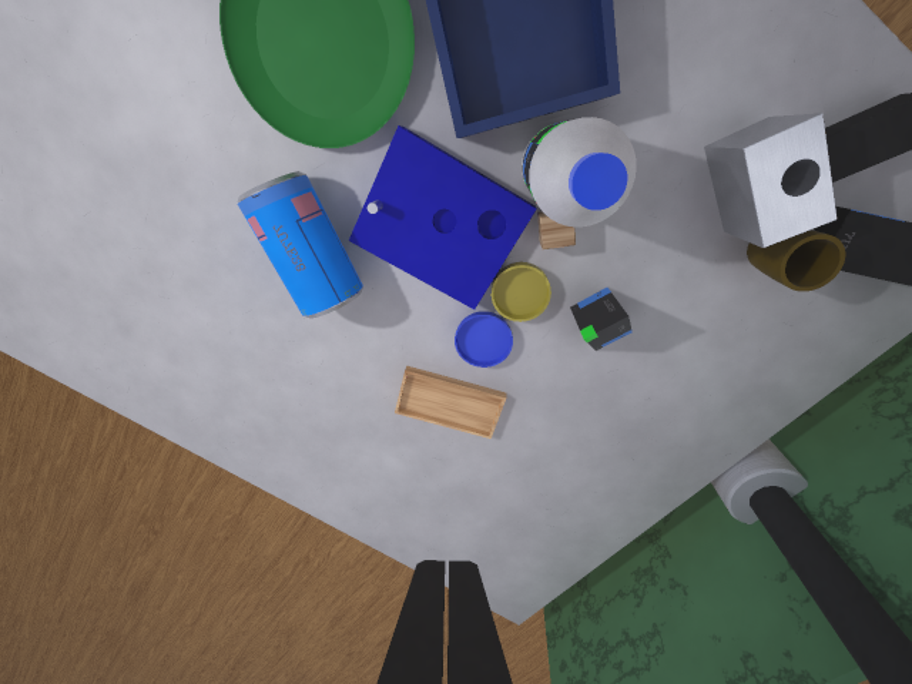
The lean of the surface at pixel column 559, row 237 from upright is 90 deg.
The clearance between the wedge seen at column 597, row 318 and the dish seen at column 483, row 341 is 6.5 cm.
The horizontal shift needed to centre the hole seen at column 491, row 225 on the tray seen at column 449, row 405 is 21.2 cm.
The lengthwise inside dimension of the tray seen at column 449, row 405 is 11.2 cm.
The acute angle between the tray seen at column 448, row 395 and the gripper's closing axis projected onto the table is 14 deg.
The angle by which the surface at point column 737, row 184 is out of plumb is 0 deg.
